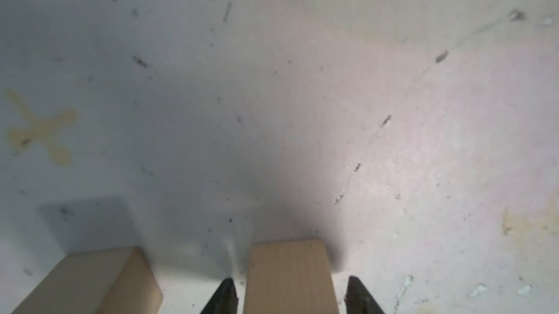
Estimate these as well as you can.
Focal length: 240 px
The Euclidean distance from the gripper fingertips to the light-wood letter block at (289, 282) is 0.020 meters.
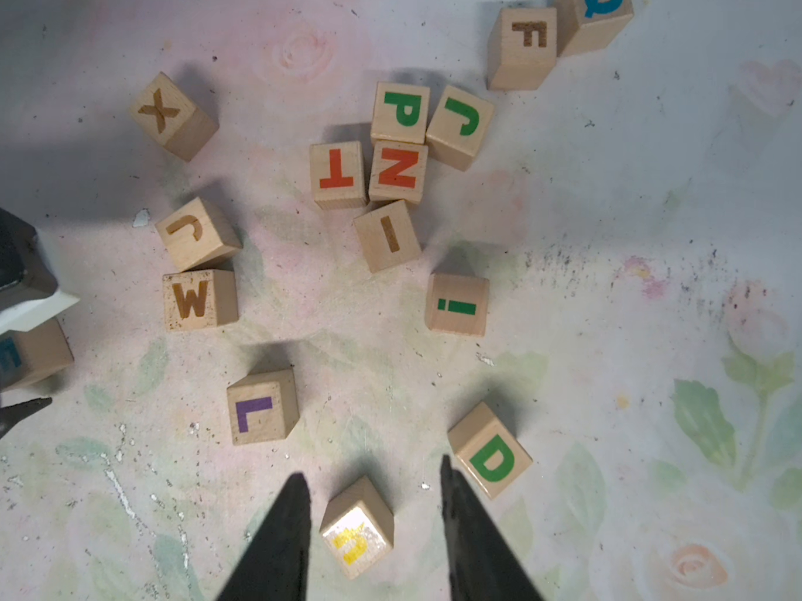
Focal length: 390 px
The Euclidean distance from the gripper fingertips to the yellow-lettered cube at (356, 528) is 0.140 meters.
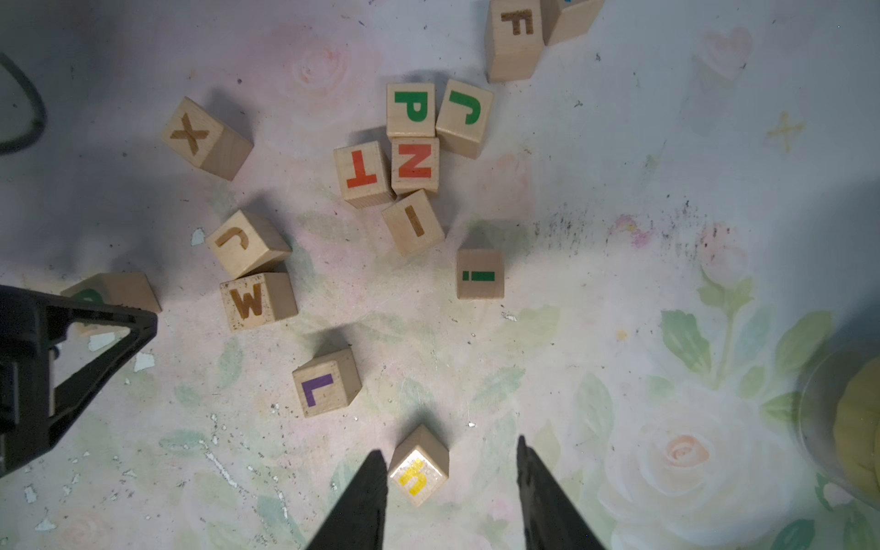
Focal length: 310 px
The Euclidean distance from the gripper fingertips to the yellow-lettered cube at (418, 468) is 0.122 meters.
